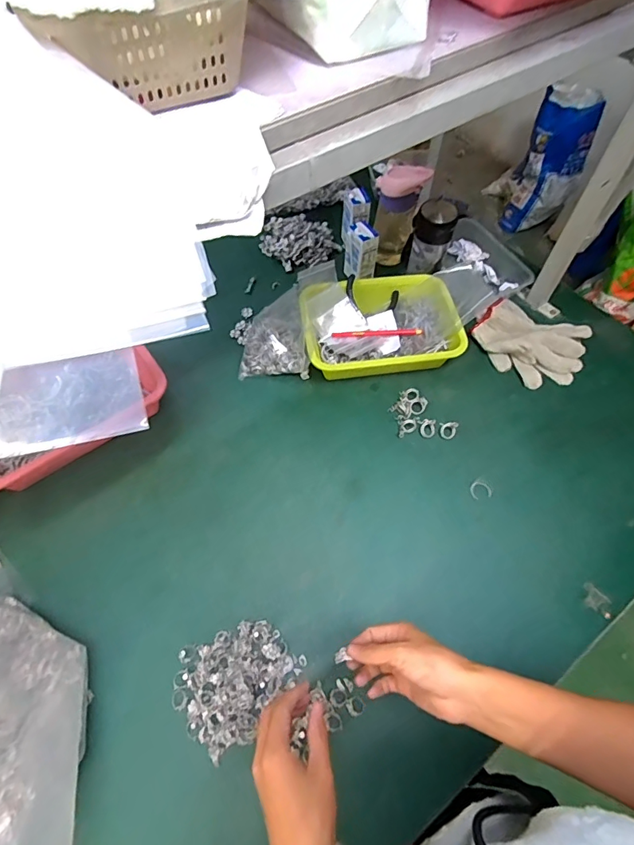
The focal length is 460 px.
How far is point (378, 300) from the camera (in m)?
0.78
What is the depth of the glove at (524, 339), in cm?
83.1
